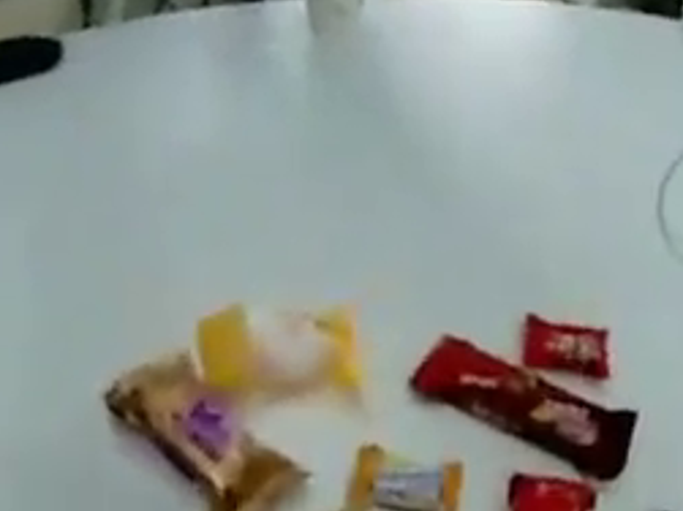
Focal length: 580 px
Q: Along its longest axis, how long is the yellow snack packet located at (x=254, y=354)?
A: 0.069 m.
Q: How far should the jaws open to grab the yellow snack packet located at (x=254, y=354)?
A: 0.036 m.
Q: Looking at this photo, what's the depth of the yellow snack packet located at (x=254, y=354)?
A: 0.228 m.
